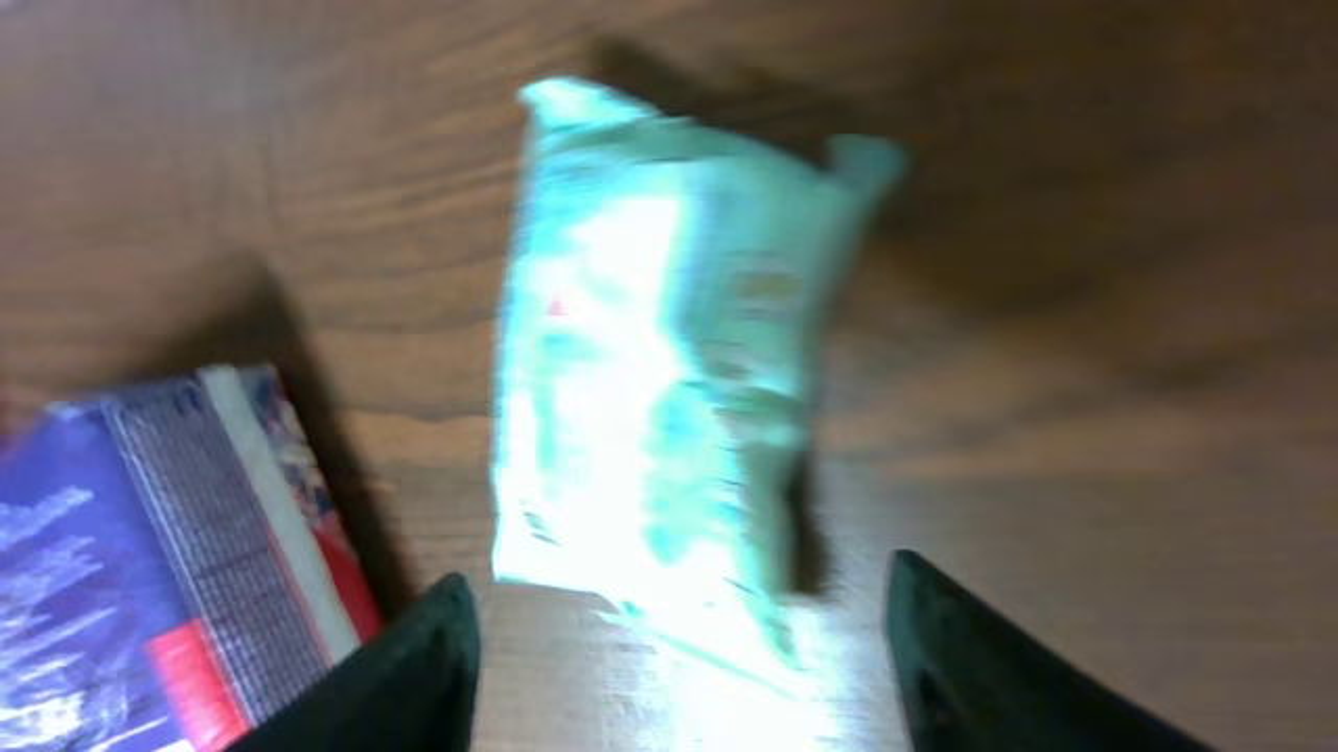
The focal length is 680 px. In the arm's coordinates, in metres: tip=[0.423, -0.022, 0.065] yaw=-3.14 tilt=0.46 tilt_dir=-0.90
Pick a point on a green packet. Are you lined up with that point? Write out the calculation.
Green packet: pixel (690, 232)
Where the gripper would land: (720, 542)
Error right in the image: about -0.004 m
Error up in the image: about 0.057 m
Image right, in the arm's axes = (cos(yaw), sin(yaw)) = (cos(-3.14), sin(-3.14)) = (-1.000, -0.002)
Image up, in the arm's axes = (-sin(yaw), cos(yaw)) = (0.002, -1.000)
Move = error right * image right + error up * image up = -0.004 * (-1.000, -0.002) + 0.057 * (0.002, -1.000) = (0.004, -0.057) m
New position = tip + move = (0.423, -0.022) + (0.004, -0.057) = (0.427, -0.079) m
Distance to move = sqrt(0.004^2 + (-0.057)^2) = 0.057 m
Lined up (within 0.02 m)? 0.057 >= 0.02, so no
